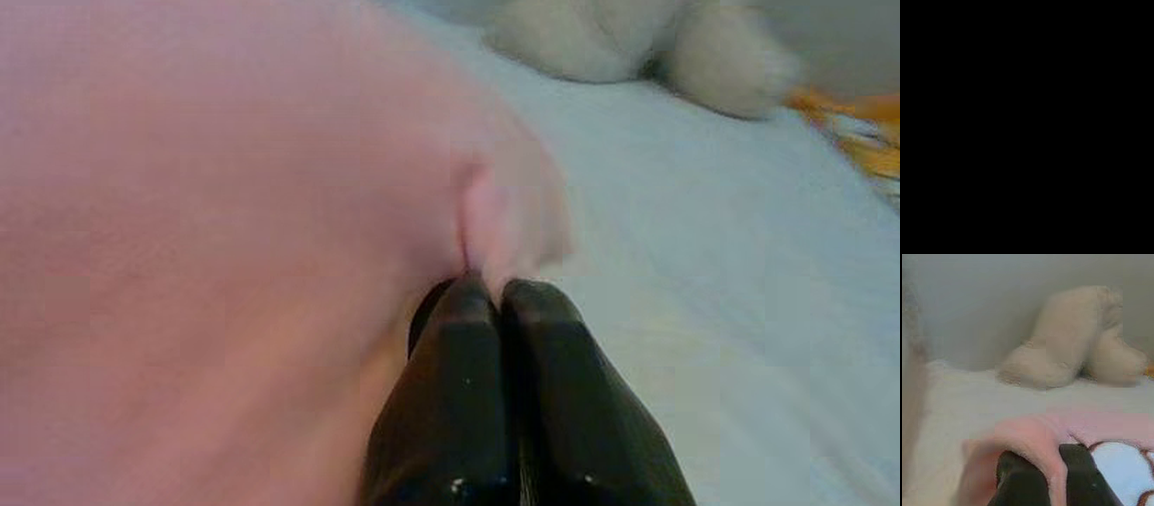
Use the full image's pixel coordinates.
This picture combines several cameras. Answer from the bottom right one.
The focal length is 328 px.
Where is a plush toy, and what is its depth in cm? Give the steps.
Pixel: (1071, 335)
Opposite edges: (1069, 290), (1073, 380)
Apparent size = sqrt((1073 - 1069)^2 + (380 - 290)^2) = 90 px
True size ≈ 28.6 cm
Depth = focal length * true size / apparent size = 328 * 28.6 / 90 = 104.2 cm
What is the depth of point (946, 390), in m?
0.852
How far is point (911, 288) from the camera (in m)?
0.976
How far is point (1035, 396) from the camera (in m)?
0.892
